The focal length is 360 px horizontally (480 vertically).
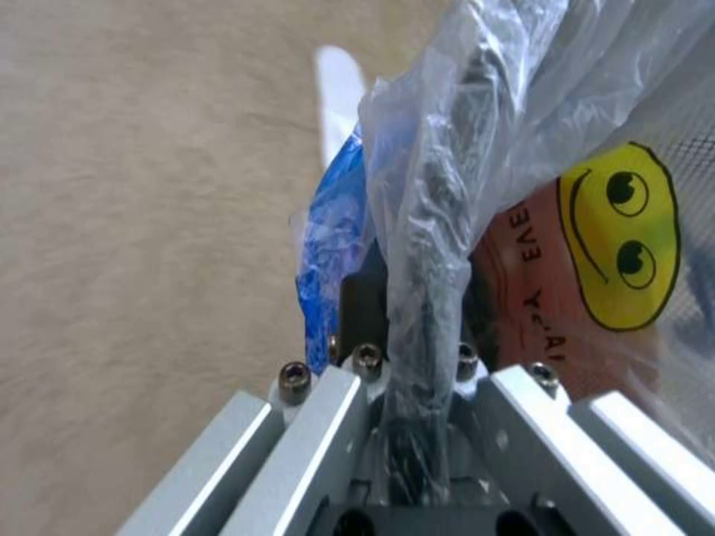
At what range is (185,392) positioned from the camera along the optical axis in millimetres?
357

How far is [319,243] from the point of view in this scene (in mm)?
166

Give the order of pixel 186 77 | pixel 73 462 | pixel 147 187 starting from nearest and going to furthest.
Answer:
pixel 73 462 → pixel 147 187 → pixel 186 77

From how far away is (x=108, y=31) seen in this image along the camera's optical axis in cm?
49.4

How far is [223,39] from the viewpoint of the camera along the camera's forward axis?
1.853ft

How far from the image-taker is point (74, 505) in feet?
0.972

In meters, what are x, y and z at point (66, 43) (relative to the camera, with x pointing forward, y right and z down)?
(0.463, -0.373, -0.212)

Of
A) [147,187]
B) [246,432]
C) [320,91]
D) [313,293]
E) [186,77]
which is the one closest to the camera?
[246,432]

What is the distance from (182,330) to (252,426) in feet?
1.125

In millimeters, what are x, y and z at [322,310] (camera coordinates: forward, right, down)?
(159, -16, 15)

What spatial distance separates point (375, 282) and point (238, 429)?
62 mm

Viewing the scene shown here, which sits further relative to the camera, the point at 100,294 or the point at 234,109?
the point at 234,109

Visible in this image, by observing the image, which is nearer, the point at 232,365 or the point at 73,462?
the point at 73,462

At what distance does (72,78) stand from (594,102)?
1.831 feet

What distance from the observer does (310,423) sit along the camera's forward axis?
0.077m

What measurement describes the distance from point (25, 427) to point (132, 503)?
0.101 m

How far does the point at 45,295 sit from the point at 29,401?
76 mm

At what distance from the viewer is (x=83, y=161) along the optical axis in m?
0.411

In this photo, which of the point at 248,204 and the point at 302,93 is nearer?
the point at 248,204

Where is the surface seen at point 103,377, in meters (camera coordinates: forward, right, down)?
(0.338, -0.238, 0.079)

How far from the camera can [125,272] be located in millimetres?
380

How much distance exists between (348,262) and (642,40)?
11.3 cm

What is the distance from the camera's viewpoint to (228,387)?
1.224 feet
